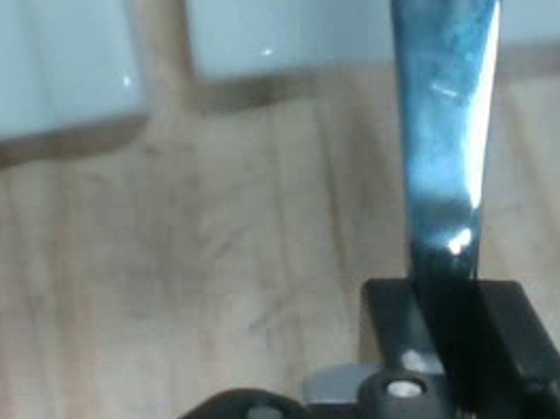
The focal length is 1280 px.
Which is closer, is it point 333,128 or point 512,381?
point 512,381

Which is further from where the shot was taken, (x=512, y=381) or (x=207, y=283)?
(x=207, y=283)

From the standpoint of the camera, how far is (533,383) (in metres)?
0.147

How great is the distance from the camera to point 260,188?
26.2cm

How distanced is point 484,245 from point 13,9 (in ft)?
0.341

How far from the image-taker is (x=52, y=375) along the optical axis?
0.865 ft

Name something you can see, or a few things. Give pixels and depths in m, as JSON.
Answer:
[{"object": "steel knife", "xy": [446, 18], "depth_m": 0.176}]

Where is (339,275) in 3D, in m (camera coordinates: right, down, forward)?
(0.012, 0.013, 0.262)

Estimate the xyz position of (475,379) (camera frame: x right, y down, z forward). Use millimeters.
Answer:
(26, 22, 172)

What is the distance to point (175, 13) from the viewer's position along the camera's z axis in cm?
25.9

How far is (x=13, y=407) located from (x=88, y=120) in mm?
62

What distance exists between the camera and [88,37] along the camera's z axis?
24.3 cm

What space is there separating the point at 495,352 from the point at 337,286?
102 mm

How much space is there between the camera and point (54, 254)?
0.861 ft

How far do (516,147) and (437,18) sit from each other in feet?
0.293

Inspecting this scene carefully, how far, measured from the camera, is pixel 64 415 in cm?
26.4

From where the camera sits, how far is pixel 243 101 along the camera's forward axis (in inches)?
10.27

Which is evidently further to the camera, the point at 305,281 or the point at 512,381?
the point at 305,281
